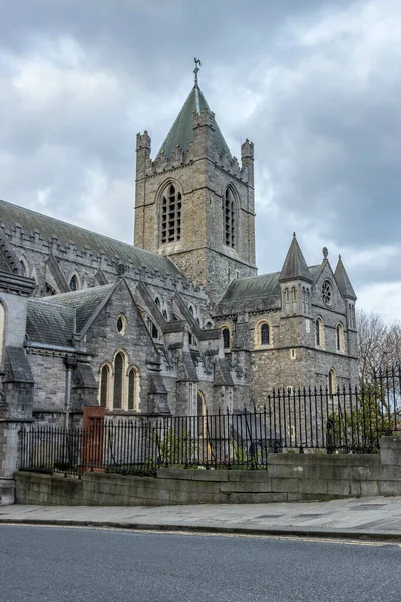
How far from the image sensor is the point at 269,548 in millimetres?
8555

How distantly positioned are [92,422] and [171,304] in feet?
74.7

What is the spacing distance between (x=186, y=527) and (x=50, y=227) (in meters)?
31.1

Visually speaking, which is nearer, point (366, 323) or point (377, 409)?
point (377, 409)

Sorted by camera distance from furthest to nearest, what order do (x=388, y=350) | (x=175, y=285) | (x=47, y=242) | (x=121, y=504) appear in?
(x=388, y=350) → (x=175, y=285) → (x=47, y=242) → (x=121, y=504)

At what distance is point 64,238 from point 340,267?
2311cm

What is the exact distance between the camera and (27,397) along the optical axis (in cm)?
2055

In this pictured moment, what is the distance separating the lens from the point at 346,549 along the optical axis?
816 cm

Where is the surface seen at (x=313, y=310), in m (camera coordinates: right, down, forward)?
(8.11, 0.68, 44.16)

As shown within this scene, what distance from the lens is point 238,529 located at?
10.6 meters

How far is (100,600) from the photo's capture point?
236 inches

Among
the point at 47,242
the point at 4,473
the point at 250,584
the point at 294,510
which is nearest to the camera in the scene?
the point at 250,584

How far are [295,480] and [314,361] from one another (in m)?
30.0

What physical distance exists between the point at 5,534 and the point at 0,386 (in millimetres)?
9532

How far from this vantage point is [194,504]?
48.3 feet

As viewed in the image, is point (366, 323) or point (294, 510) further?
point (366, 323)

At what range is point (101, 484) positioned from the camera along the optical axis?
54.7ft

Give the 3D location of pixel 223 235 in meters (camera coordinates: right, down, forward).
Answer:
(1.96, -5.71, 53.41)

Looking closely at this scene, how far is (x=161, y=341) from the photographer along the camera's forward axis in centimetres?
3644

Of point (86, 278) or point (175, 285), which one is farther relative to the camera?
point (175, 285)

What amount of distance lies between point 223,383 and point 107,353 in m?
14.5

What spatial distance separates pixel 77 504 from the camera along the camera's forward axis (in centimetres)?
1720

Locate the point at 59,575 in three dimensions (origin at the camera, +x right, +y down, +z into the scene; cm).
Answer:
(-165, 321, 718)
